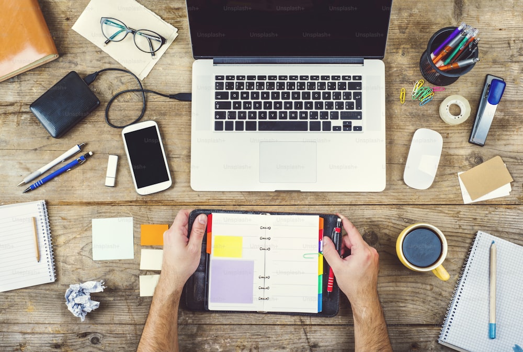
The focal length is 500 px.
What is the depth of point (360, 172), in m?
0.913
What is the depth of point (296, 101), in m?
0.923
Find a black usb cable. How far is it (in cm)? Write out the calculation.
Position in the image: (141, 90)
Opposite edges: (83, 80), (190, 100)
Size in the image = sqrt((190 - 83)**2 + (100 - 80)**2) = 109 px
Actual size ~ 20.7 cm
Depth = focal length * actual size / size in the image = 500 * 20.7 / 109 = 95.0 cm
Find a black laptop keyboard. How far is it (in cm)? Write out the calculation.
Position in the image: (287, 103)
Opposite edges: (214, 103), (361, 103)
Size in the image = 361 - 214 = 147 px
Actual size ~ 27.0 cm
Depth = focal length * actual size / size in the image = 500 * 27.0 / 147 = 91.8 cm
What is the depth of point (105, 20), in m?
0.959
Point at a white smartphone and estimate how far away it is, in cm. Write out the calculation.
Position in the image: (146, 157)
Opposite edges: (137, 123), (155, 192)
Size in the image = sqrt((155 - 137)**2 + (192 - 123)**2) = 71 px
Actual size ~ 13.3 cm
Depth = focal length * actual size / size in the image = 500 * 13.3 / 71 = 93.7 cm
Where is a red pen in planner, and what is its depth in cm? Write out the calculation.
Position in the image: (335, 240)
Opposite edges: (328, 295), (338, 217)
Size in the image = sqrt((338 - 328)**2 + (295 - 217)**2) = 79 px
Actual size ~ 14.3 cm
Depth = focal length * actual size / size in the image = 500 * 14.3 / 79 = 90.5 cm
